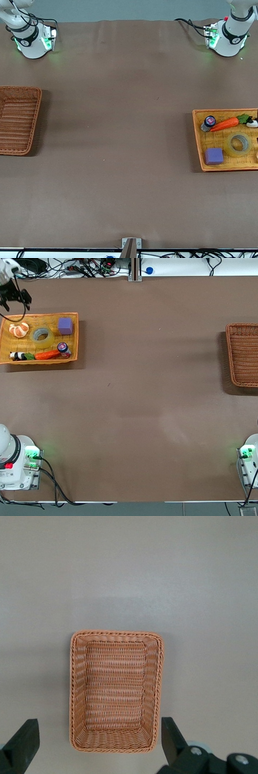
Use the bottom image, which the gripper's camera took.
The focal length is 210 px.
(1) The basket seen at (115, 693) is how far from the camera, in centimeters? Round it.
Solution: Close to 61 centimeters.
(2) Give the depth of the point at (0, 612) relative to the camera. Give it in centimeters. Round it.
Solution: The depth is 56 centimeters.
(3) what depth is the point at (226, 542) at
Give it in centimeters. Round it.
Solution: The depth is 59 centimeters.
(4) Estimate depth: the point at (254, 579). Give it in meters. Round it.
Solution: I'd estimate 0.61 meters.
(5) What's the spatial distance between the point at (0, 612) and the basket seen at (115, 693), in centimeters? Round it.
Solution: I'd say 40 centimeters.
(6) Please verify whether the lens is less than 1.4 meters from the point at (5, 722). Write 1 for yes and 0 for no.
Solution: 1
